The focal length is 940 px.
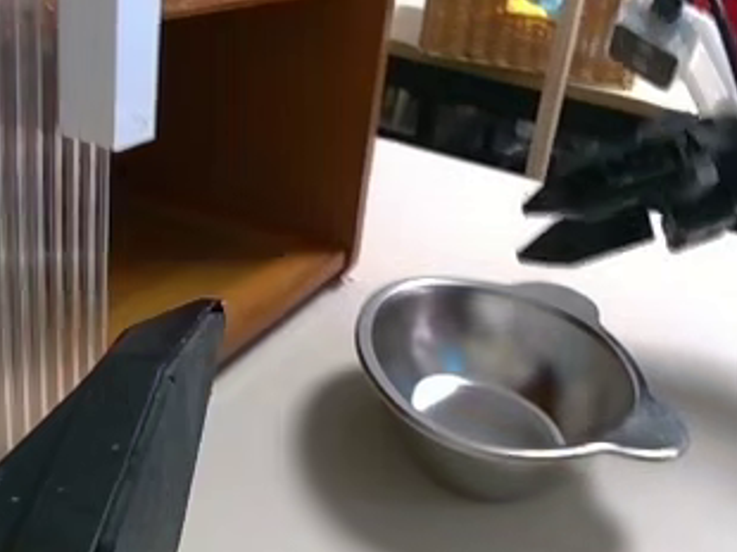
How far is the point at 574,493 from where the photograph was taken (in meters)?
0.377

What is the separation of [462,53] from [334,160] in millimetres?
622

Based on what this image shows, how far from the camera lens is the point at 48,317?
0.291 meters

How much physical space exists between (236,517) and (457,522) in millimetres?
83

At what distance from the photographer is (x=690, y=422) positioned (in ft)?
1.410

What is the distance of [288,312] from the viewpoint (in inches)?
18.68

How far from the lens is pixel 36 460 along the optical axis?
0.076 m

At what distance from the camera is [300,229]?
0.505 metres

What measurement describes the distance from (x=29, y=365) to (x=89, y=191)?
56 mm

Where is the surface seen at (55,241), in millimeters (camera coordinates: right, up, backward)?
(-92, 10, -283)

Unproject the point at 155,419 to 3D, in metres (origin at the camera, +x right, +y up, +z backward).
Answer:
(-0.018, -0.012, -0.081)

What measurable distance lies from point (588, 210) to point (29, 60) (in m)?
0.293

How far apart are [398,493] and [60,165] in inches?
7.00

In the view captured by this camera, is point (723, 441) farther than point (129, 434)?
Yes

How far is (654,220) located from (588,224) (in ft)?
0.636

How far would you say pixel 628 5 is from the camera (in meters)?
0.489

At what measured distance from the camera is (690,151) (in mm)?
437

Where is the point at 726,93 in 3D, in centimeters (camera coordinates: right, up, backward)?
(17.8, 9.0, -45.3)

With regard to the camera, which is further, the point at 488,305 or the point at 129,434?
the point at 488,305

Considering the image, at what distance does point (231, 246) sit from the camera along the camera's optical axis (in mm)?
491
